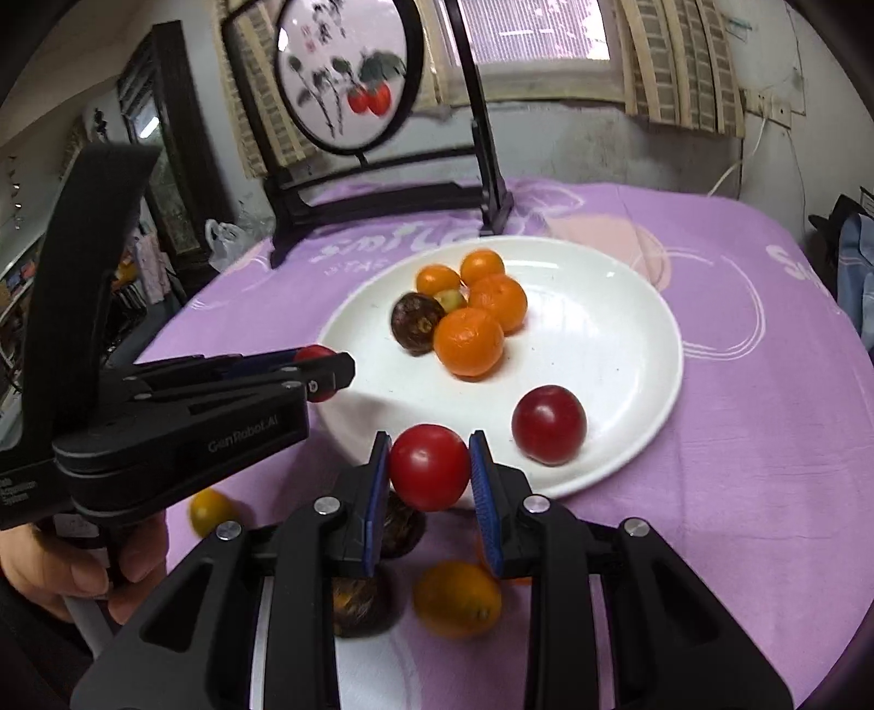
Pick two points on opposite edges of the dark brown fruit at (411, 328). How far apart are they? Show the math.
Real size: about 4.1 cm
Endpoints: (404, 348), (425, 295)
Size in pixels = sqrt((425 - 404)^2 + (348 - 295)^2) = 57 px
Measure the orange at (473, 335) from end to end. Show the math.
Real size: about 4.4 cm
Endpoints: (444, 365), (493, 316)
Size in pixels = sqrt((493 - 444)^2 + (365 - 316)^2) = 69 px
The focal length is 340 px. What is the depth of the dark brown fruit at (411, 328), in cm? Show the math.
Distance = focal length * real size / size in pixels = 340 * 4.1 / 57 = 24.5 cm
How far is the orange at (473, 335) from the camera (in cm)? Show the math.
Distance = focal length * real size / size in pixels = 340 * 4.4 / 69 = 21.7 cm
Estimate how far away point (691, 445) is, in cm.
15.0
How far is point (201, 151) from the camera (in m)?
1.03
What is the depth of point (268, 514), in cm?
18.3
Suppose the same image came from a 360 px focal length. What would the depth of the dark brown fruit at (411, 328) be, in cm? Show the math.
Distance = focal length * real size / size in pixels = 360 * 4.1 / 57 = 25.9 cm
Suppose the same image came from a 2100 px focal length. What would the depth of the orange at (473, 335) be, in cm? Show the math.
Distance = focal length * real size / size in pixels = 2100 * 4.4 / 69 = 133.9 cm
